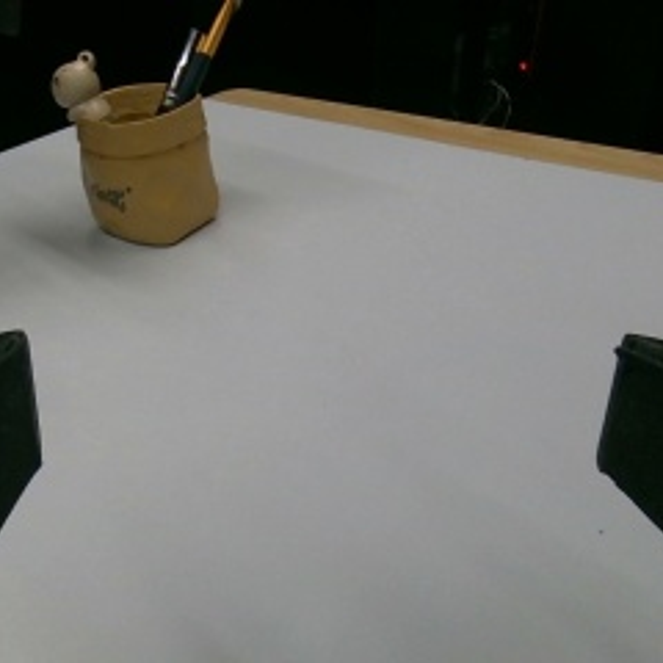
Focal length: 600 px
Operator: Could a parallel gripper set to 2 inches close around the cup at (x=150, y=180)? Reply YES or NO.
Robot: NO.
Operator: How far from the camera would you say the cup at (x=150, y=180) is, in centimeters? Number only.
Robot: 33.8
